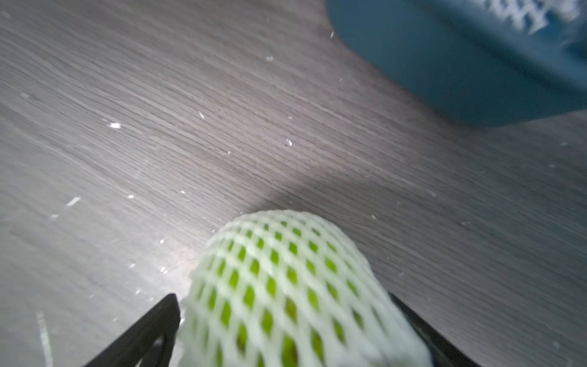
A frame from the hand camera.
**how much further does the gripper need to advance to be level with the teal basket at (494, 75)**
about 22 millimetres

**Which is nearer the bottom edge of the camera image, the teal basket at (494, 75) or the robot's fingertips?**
the robot's fingertips

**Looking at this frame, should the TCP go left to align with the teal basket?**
no

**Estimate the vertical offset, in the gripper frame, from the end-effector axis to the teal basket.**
88 millimetres up

